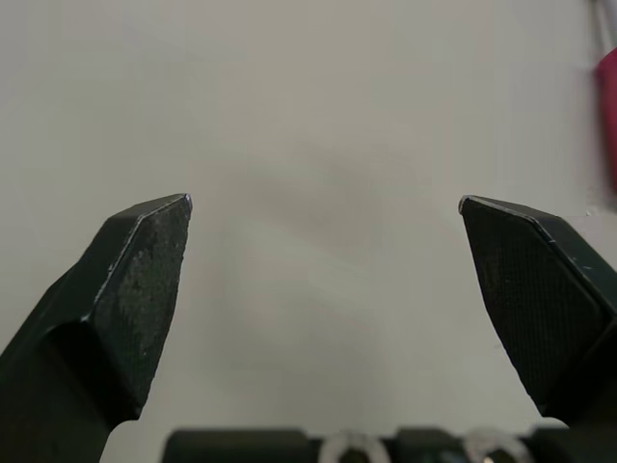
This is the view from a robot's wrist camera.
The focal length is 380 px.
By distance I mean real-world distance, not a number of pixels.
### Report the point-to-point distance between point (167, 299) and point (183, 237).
1.9cm.

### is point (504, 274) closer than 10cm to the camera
Yep.

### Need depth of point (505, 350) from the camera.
7.7cm.

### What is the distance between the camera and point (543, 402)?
6.6cm.

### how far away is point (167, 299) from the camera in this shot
8.0cm.

